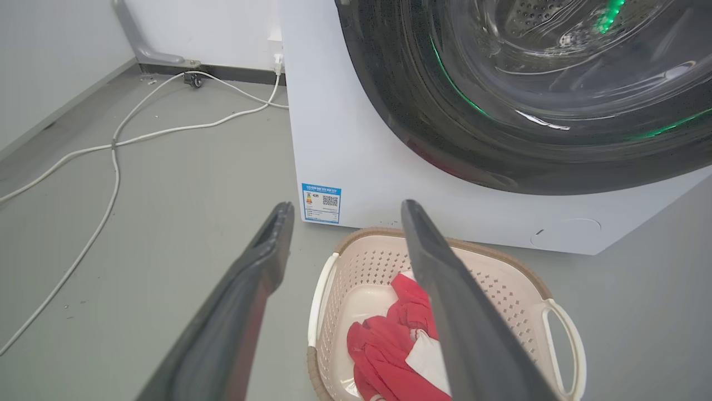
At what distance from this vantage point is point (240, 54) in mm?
967

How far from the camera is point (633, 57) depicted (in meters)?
0.29

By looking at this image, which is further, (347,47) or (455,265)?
(347,47)

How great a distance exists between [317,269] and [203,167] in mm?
430

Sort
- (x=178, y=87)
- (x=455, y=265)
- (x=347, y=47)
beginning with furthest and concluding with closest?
(x=178, y=87), (x=347, y=47), (x=455, y=265)

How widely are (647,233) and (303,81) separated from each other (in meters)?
0.89

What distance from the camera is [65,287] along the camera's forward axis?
48.7 cm

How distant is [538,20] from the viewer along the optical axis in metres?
0.29

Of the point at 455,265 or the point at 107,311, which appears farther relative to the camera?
the point at 107,311

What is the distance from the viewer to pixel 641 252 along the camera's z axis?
60.7 centimetres

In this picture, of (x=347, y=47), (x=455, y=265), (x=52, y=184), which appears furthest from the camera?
(x=52, y=184)

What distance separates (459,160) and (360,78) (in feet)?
0.54

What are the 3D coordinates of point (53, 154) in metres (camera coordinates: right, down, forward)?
(-0.841, -0.105, 0.718)

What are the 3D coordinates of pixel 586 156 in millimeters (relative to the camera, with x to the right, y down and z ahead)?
(282, -43, 320)

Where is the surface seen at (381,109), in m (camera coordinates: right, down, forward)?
(0.032, -0.094, 0.311)

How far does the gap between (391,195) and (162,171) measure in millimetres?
611

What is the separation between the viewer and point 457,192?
0.45 meters

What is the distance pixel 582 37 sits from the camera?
0.29 m

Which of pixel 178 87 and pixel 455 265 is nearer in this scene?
pixel 455 265

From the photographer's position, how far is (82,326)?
0.45m

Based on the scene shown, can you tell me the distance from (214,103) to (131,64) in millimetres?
342

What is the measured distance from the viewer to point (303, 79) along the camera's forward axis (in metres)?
0.33

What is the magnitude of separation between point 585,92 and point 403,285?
1.209 ft
